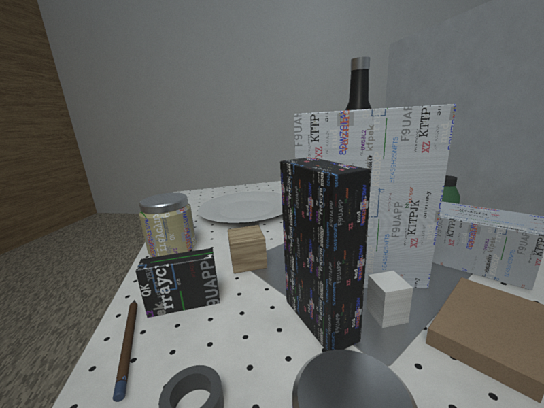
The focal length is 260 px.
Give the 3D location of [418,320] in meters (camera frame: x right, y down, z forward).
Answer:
(0.160, 0.128, 0.290)

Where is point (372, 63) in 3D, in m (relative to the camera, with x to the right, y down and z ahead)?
(0.930, -1.302, 2.454)

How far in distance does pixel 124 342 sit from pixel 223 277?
0.487 feet

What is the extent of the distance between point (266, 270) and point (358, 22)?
8.984 feet

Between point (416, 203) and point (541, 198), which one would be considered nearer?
point (416, 203)

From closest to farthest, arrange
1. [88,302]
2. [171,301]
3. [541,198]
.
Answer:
[171,301]
[541,198]
[88,302]

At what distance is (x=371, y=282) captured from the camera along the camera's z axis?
0.965 feet

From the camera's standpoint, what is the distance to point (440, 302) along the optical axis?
0.315 m

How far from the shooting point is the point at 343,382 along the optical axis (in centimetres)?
19.4

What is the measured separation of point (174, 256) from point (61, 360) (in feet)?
5.212

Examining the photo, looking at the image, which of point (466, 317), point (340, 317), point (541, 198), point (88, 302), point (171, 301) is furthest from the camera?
point (88, 302)

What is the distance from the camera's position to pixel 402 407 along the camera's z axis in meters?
0.176

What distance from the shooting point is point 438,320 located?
0.867ft

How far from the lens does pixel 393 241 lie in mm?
323

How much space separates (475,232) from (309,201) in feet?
0.861

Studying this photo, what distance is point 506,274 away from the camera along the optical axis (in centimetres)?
33.7

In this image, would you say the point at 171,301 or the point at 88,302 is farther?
the point at 88,302

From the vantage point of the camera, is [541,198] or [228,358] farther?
[541,198]

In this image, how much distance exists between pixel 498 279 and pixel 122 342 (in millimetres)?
459

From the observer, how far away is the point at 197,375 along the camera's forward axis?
226 mm

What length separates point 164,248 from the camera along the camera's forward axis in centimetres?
44.4

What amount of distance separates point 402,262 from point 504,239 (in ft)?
0.426

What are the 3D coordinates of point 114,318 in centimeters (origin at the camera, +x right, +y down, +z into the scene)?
(-19.2, 14.0, 32.3)
